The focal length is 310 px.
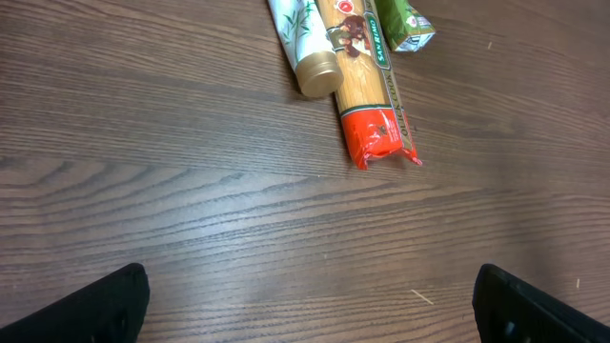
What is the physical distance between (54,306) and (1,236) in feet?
0.735

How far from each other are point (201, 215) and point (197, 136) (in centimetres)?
7.5

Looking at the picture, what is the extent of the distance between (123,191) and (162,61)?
13.1cm

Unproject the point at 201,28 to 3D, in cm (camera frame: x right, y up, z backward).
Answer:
(-11.0, 15.1, -32.2)

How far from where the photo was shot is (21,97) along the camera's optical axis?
24.7 cm

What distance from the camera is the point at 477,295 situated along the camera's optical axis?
88 mm

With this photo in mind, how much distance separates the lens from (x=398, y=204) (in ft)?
1.194

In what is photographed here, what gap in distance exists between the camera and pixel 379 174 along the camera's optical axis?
0.364 meters

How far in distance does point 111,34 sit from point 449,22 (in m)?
0.471

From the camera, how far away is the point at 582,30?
2.179 ft

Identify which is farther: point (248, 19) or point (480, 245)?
point (480, 245)

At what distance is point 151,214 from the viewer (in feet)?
0.859

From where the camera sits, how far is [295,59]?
1.068ft

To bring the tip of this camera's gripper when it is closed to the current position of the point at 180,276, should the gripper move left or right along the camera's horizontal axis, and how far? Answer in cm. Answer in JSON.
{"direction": "left", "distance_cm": 10.5}

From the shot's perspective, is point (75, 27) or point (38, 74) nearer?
point (38, 74)

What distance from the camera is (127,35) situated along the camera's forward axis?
11.43 inches

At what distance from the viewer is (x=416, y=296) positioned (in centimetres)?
34.2

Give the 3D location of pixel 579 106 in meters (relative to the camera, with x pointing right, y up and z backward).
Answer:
(0.514, 0.125, -0.577)

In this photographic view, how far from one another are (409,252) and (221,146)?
238 mm

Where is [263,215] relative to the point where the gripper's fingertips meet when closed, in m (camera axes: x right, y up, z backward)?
(-0.041, -0.008, -0.204)

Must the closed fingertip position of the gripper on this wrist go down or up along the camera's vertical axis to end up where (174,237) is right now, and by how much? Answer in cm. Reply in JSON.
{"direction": "down", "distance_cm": 2.2}

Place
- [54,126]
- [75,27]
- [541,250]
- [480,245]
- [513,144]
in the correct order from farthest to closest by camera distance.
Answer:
[513,144], [541,250], [480,245], [75,27], [54,126]

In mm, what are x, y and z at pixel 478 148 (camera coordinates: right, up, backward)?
(247, 35, -441)

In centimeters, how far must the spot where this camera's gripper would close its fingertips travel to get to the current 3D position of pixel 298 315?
21.8

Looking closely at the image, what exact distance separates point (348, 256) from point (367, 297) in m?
0.046

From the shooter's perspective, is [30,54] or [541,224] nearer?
[30,54]

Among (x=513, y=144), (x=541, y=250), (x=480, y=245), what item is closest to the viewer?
(x=480, y=245)
